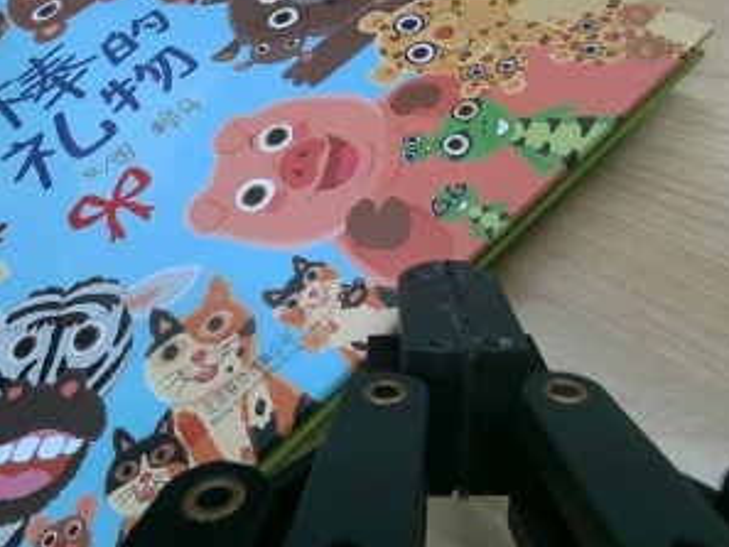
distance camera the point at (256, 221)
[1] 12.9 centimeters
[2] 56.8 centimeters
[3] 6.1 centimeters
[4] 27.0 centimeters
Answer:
[1] 12.9 centimeters
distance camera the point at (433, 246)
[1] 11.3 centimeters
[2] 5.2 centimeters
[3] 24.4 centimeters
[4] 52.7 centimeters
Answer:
[1] 11.3 centimeters
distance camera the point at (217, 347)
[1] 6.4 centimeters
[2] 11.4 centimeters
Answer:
[2] 11.4 centimeters
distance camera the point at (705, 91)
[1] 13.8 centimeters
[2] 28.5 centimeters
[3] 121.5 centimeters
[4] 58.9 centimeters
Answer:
[1] 13.8 centimeters
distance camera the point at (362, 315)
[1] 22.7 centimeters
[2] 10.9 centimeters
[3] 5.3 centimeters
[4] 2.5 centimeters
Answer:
[2] 10.9 centimeters
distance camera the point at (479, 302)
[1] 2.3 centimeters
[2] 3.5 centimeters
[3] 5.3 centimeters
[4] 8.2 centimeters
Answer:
[4] 8.2 centimeters
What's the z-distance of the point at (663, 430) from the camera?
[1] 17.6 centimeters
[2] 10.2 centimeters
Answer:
[2] 10.2 centimeters
